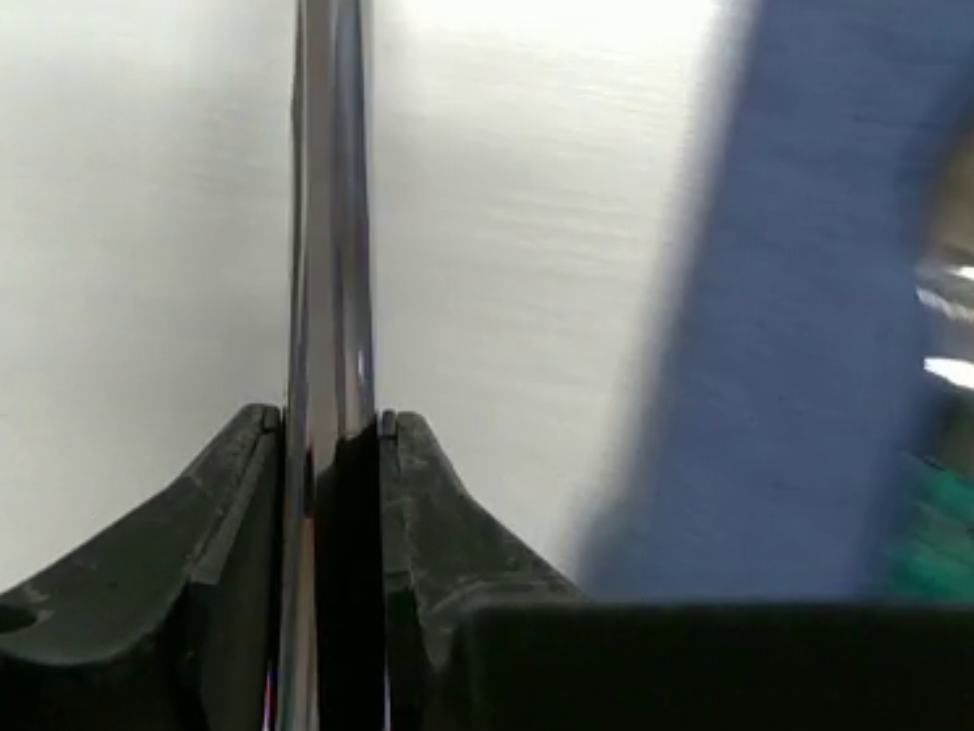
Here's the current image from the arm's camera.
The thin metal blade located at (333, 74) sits 0.101 m from the gripper's fingertips.
